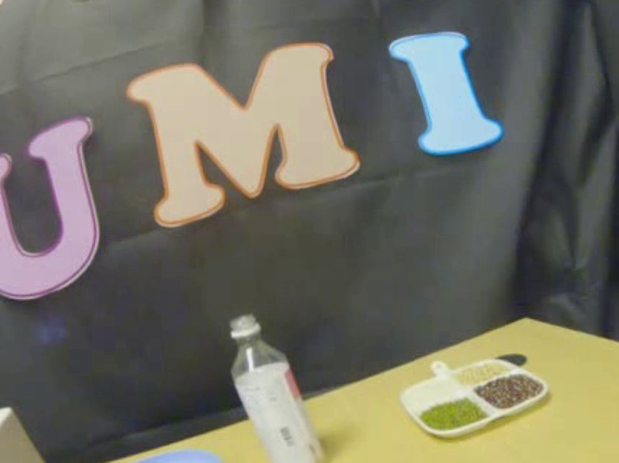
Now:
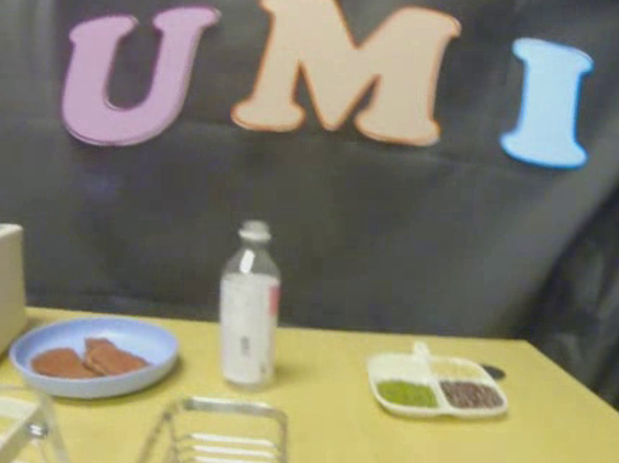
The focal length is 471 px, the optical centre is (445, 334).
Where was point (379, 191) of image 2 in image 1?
[325, 235]
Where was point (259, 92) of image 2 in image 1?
[171, 185]
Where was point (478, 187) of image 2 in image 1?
[417, 195]
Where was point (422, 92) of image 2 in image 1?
[325, 126]
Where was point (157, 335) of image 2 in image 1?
[196, 458]
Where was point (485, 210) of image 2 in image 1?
[430, 214]
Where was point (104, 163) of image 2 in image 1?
[51, 311]
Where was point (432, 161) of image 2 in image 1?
[364, 188]
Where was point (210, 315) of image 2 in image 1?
[234, 419]
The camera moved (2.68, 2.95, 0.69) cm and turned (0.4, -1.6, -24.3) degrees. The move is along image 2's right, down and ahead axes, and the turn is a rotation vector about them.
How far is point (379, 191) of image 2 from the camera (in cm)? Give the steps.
Same point in image 1: (325, 235)
Lens distortion: too large to triangulate
Depth by eye: about 77.1 cm
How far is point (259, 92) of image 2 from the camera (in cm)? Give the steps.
Same point in image 1: (171, 185)
Lens distortion: too large to triangulate
Depth by eye: about 64.1 cm
